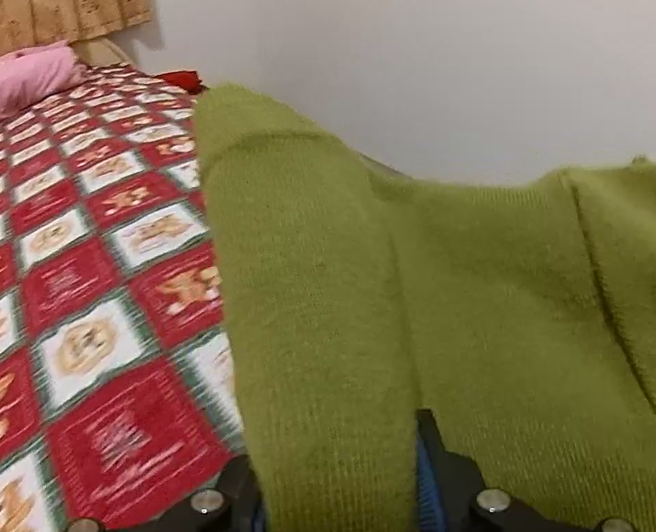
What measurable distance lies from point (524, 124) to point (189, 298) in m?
1.089

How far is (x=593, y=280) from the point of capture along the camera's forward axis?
0.463 ft

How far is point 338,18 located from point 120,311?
1.432m

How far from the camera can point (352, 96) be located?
152.7 centimetres

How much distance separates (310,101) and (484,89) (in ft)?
2.757

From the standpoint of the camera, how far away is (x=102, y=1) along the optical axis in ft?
3.920

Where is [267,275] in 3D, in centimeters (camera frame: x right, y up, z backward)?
(-1.5, -0.2, -10.5)

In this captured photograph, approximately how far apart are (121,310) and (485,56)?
114.1cm

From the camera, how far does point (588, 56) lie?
80.8 cm

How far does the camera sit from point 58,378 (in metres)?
0.232

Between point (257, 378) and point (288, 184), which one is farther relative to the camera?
point (288, 184)

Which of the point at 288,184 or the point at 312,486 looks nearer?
the point at 312,486

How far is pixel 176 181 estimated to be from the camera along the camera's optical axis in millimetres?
436

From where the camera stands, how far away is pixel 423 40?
3.798 feet

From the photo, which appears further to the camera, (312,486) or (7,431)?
(7,431)

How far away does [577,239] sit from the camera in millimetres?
146

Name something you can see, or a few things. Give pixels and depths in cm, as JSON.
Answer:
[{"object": "green knitted sweater", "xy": [499, 286], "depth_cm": 14.8}]

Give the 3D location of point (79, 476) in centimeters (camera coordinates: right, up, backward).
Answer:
(-13.6, -10.8, -17.8)
